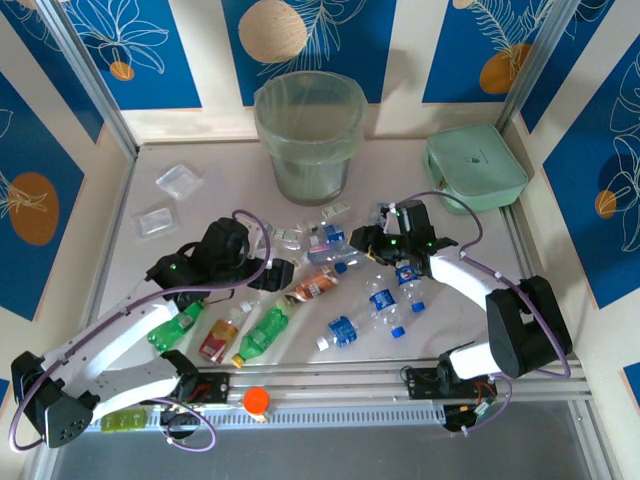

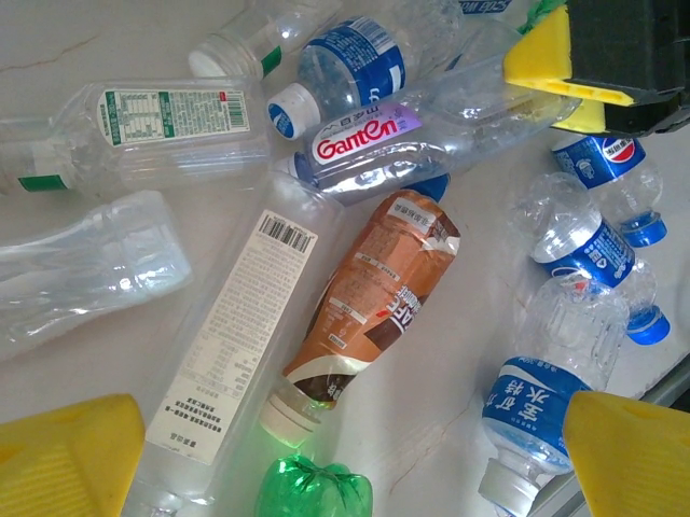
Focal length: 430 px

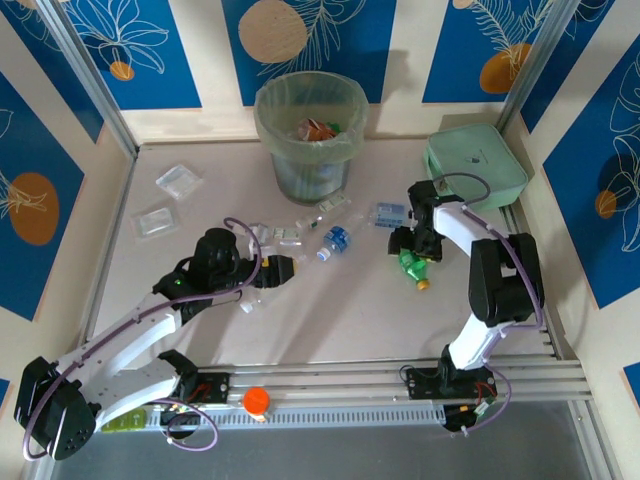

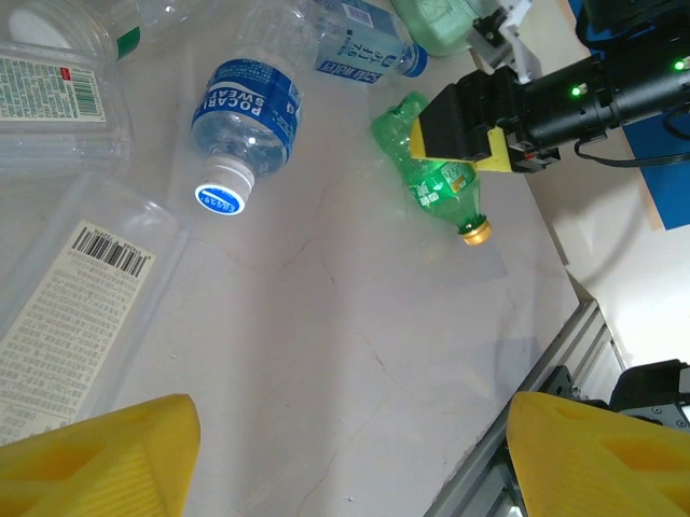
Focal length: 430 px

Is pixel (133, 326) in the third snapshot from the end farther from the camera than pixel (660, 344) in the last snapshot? no
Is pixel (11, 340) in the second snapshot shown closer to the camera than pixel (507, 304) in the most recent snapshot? yes
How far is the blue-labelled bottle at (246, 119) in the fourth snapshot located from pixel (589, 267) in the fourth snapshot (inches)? 25.3
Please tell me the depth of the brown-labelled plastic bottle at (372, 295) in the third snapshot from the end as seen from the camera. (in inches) 9.4
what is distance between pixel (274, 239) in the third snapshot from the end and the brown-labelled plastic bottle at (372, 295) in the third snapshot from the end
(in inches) 2.5
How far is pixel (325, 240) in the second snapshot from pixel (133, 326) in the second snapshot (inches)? 4.9
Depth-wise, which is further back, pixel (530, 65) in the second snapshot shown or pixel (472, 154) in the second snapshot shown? pixel (472, 154) in the second snapshot shown
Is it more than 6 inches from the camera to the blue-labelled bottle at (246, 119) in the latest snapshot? yes
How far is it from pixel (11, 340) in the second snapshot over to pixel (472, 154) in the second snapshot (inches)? 10.2
